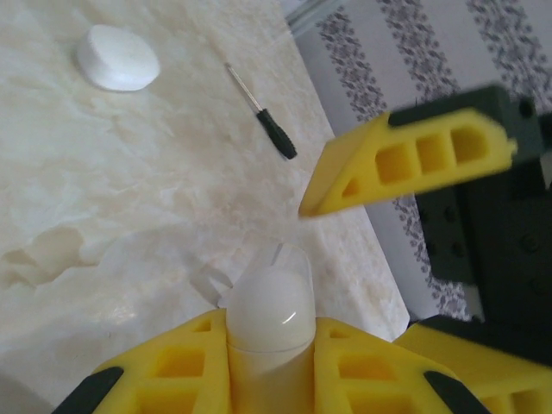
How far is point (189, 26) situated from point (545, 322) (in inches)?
15.97

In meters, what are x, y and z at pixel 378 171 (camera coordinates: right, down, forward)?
(0.035, -0.012, 0.109)

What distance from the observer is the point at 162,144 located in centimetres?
27.6

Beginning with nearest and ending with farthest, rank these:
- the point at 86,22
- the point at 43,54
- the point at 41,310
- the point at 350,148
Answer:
the point at 350,148 → the point at 41,310 → the point at 43,54 → the point at 86,22

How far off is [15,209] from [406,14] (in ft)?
2.512

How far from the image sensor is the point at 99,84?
24.0 cm

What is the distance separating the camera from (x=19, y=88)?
196 millimetres

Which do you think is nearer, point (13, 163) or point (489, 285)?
point (489, 285)

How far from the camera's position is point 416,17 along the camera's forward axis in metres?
0.675

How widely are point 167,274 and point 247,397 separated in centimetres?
17.4

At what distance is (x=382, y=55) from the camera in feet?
2.344

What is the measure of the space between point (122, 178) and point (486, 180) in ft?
0.695

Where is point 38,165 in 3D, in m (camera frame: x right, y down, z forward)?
(-0.130, -0.025, 0.189)

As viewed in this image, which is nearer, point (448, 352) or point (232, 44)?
point (448, 352)

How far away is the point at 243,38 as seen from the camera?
49.4 centimetres

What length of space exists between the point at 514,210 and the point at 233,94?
13.43 inches

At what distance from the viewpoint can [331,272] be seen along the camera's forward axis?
1.468 feet

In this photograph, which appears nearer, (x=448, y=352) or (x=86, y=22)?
(x=448, y=352)

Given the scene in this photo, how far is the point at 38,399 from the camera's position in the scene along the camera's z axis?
0.497 ft

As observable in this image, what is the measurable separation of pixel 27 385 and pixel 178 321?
0.090m

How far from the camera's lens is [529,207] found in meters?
0.119

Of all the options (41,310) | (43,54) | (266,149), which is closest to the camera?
(41,310)

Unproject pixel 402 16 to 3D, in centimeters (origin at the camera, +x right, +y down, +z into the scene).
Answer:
(27.0, -39.5, 68.7)
